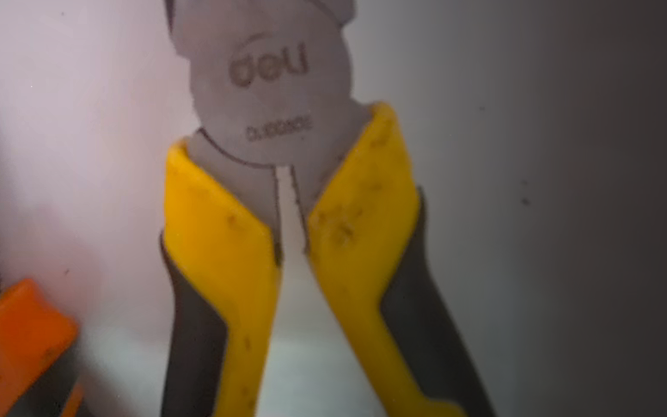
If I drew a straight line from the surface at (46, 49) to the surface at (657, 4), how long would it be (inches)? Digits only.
4
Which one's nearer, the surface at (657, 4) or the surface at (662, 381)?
surface at (657, 4)
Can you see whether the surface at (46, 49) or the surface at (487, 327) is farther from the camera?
surface at (487, 327)
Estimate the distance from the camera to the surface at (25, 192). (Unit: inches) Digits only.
4
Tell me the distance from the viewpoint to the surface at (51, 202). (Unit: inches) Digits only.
4
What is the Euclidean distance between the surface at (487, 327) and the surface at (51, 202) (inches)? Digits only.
3
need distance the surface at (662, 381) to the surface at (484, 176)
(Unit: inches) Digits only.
2
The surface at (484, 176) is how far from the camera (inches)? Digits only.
4
